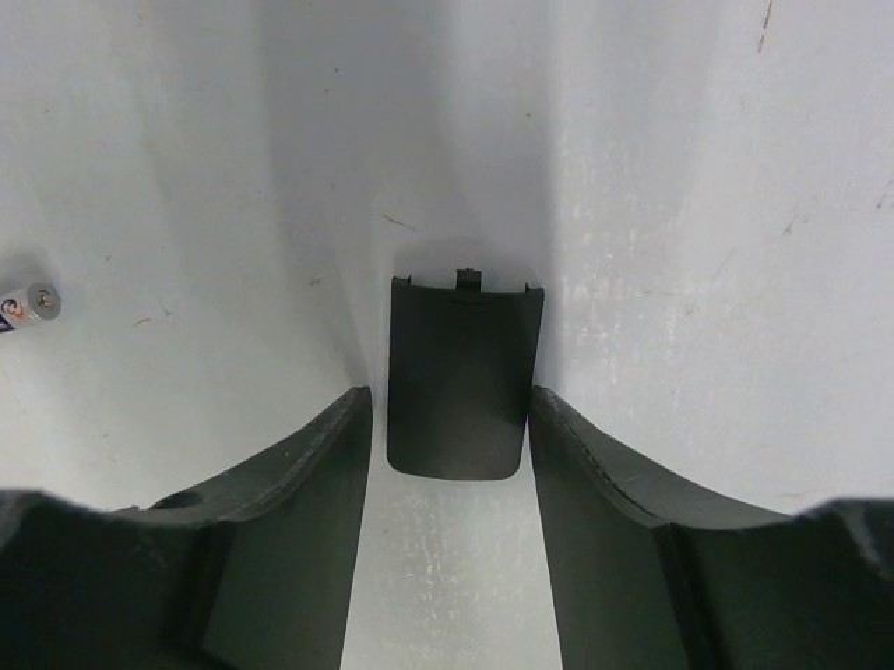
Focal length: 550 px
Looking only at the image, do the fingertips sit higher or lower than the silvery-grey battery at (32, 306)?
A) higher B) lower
B) lower
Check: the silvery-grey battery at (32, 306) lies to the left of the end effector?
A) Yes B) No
A) Yes
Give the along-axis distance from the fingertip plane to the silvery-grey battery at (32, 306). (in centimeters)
0.9 cm
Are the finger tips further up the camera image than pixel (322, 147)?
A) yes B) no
B) no
